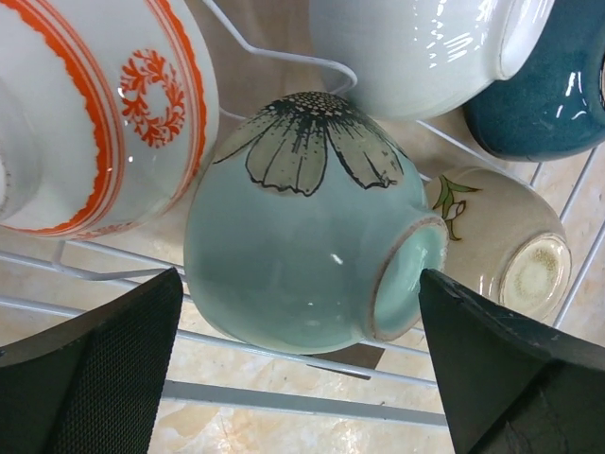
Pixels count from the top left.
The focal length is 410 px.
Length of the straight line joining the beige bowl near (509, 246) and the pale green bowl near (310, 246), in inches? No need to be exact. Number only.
6

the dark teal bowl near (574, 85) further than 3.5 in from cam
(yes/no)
yes

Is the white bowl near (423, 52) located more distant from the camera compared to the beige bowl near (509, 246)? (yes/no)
no

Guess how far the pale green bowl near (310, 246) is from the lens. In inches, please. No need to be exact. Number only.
5

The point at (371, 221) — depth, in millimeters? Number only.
133

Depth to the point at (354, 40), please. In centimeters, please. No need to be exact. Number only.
15

